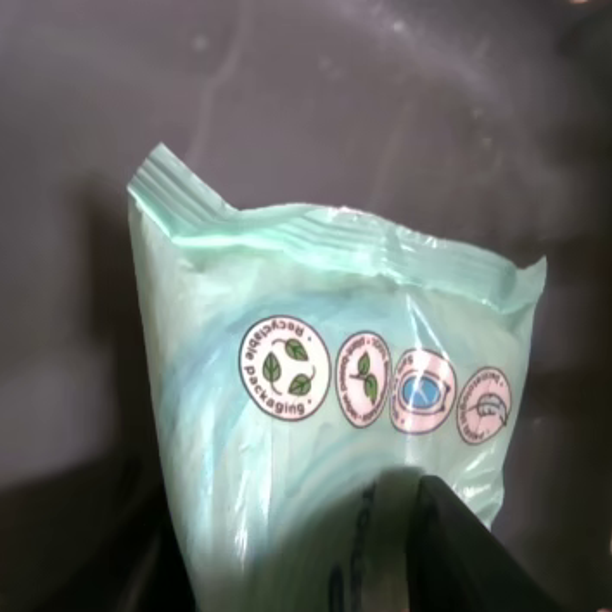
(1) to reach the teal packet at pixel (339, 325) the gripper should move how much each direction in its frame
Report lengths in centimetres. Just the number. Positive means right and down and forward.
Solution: 0.8, -3.6, -0.1
